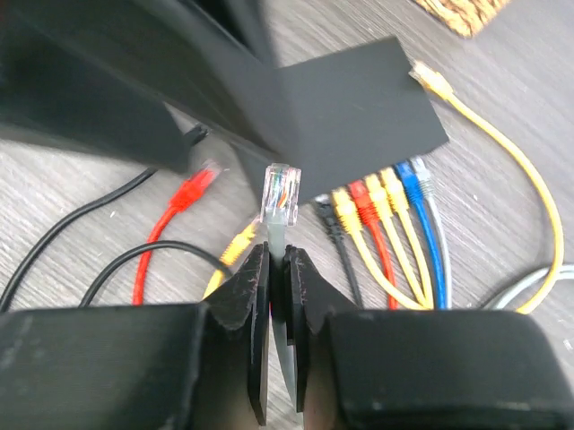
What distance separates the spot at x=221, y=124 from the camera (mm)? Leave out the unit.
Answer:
86
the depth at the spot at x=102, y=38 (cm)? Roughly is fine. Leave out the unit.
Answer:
5
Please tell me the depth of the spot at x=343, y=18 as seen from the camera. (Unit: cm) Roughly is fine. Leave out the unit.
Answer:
31
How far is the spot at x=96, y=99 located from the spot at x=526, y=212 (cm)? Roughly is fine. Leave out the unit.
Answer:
34
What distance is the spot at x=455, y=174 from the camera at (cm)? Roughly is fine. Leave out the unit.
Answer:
30
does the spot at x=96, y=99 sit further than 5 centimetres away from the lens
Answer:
Yep.
